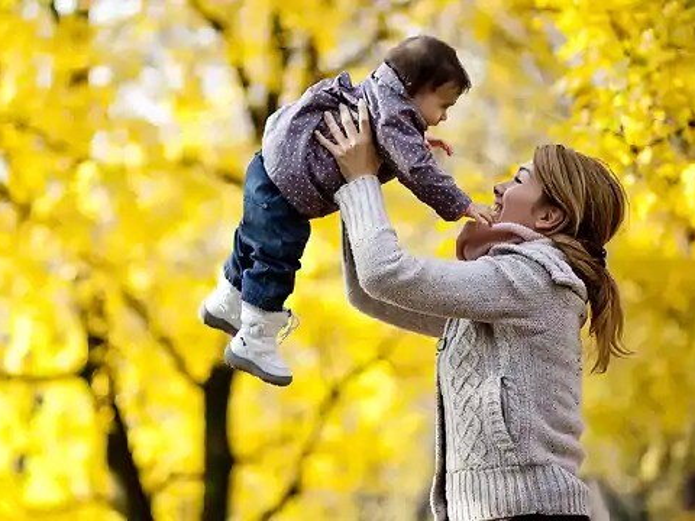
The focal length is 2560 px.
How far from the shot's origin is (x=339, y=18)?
13.1 m

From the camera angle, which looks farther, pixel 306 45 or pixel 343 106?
pixel 306 45

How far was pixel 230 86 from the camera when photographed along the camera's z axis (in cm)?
1364

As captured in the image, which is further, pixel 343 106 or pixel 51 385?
pixel 51 385

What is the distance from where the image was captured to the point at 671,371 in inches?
666

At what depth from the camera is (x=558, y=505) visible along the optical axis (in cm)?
480

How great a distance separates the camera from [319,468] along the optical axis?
14.7 metres

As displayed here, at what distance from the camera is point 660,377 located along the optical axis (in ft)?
56.1

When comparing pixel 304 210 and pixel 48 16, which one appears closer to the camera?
pixel 304 210

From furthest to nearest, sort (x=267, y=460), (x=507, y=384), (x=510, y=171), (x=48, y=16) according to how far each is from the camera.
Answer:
(x=267, y=460) → (x=48, y=16) → (x=510, y=171) → (x=507, y=384)

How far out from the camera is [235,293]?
18.5ft

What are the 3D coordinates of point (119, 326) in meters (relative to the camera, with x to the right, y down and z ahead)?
(-1.19, 0.35, 13.42)

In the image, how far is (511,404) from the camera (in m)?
4.81

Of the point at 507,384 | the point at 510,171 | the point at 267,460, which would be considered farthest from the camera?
the point at 267,460

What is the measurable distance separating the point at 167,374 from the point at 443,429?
8.88 metres

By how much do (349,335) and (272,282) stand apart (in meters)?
8.41

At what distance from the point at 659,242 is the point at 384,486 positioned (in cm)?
844

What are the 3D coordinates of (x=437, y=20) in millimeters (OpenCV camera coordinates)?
(474, -1255, 13390)

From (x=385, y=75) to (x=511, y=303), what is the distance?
0.63 metres

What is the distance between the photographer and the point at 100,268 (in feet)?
41.2

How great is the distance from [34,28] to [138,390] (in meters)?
2.72

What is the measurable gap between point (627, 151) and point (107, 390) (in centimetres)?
496

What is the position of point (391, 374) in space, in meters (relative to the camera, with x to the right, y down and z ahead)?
(0.24, 0.62, 14.05)
